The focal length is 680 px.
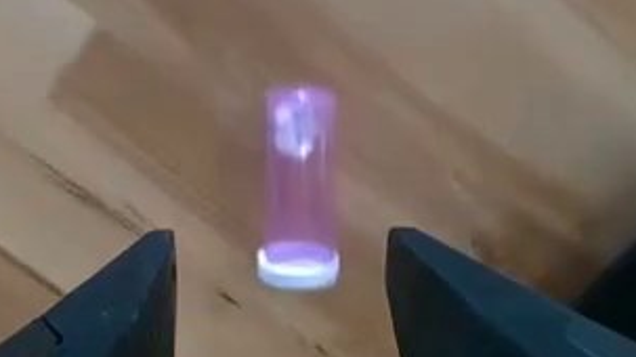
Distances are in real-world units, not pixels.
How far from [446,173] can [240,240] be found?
0.08 m

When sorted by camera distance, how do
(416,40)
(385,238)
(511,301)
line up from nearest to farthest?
(511,301)
(416,40)
(385,238)

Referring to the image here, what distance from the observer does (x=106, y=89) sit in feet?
0.74

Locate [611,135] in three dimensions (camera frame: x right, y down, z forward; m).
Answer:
(0.098, -0.015, 0.245)

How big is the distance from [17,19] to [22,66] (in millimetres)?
16

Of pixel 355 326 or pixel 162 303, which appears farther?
pixel 355 326

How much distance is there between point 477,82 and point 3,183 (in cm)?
16.8

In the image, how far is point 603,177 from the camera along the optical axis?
249 millimetres

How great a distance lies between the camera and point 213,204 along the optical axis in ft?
0.79

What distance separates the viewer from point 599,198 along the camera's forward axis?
0.25 m

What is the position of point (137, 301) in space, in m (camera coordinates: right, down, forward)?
(-0.021, 0.014, 0.077)

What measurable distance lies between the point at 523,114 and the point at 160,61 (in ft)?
0.41

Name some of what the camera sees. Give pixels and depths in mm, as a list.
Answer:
- pink medicine bottle [299, 183]: 241 mm

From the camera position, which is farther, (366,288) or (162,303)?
(366,288)

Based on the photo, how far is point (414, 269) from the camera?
96mm

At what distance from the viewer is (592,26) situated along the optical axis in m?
0.23

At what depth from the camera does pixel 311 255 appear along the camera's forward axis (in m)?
0.25

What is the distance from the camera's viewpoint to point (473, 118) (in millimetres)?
239
